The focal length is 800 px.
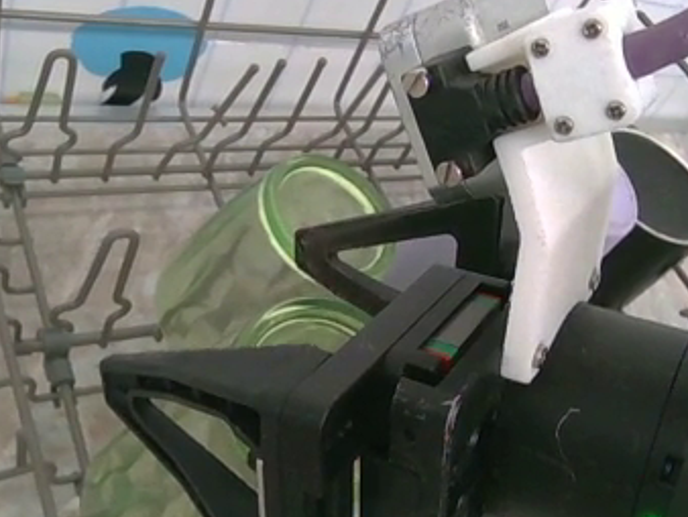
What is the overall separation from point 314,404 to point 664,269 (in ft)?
1.072

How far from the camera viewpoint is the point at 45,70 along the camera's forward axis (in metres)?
0.502

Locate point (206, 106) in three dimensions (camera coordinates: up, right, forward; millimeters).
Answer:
(110, -101, 588)

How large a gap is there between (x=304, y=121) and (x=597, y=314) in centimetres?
41.9

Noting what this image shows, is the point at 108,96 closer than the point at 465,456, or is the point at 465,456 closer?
the point at 465,456

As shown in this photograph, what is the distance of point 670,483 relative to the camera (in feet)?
0.529

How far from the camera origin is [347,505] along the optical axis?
0.171m

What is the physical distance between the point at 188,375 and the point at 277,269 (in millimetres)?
136

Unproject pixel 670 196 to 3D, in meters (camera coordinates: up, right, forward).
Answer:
(0.032, 0.172, 0.429)

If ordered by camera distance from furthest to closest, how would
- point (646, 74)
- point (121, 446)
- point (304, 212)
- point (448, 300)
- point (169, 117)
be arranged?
1. point (169, 117)
2. point (304, 212)
3. point (121, 446)
4. point (448, 300)
5. point (646, 74)

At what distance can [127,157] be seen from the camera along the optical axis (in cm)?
50.1

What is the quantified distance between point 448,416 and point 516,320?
0.030 meters

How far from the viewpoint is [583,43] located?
0.139m

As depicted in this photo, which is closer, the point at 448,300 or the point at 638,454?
the point at 638,454

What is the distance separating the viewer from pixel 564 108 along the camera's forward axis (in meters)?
0.144

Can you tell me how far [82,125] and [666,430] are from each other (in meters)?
0.429

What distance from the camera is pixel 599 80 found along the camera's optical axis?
13.9cm

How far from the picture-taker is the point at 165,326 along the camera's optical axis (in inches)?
14.08

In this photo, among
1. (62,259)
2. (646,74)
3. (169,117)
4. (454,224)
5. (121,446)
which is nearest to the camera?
(646,74)

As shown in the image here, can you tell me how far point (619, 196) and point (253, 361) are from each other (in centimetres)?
22.8

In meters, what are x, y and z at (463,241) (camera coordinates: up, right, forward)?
(0.005, 0.036, 0.245)

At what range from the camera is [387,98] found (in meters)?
0.631

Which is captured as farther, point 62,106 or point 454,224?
point 62,106
